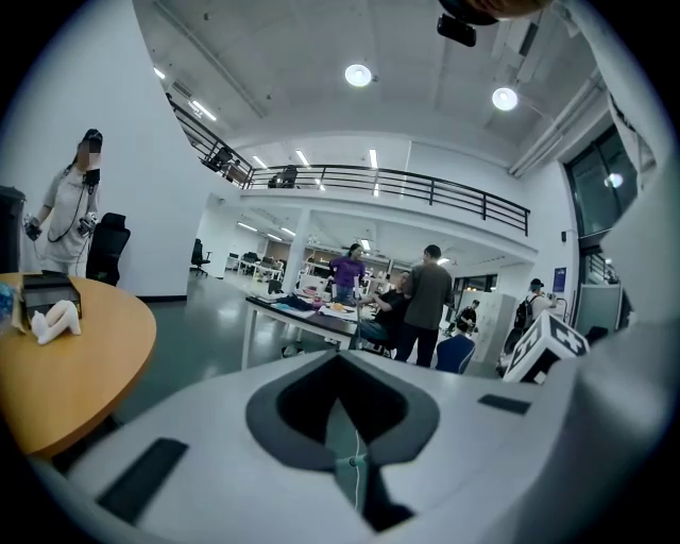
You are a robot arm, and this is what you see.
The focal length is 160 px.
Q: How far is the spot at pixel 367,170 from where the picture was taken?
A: 350 centimetres
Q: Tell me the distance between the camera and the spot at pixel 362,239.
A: 507 centimetres
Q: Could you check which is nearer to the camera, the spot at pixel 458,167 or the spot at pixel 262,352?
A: the spot at pixel 262,352
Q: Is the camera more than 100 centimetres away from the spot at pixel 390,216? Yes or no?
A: yes
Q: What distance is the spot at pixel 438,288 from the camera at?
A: 144 centimetres
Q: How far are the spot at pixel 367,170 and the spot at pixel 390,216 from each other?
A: 142 centimetres
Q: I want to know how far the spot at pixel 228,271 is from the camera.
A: 583 centimetres
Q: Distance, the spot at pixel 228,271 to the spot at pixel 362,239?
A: 546 centimetres
